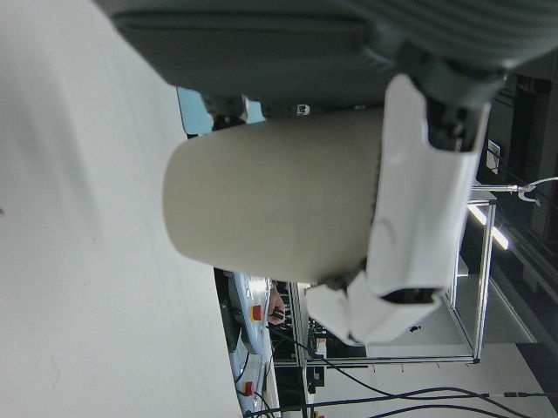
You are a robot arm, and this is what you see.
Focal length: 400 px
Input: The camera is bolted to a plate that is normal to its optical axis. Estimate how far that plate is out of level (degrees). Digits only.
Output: 82
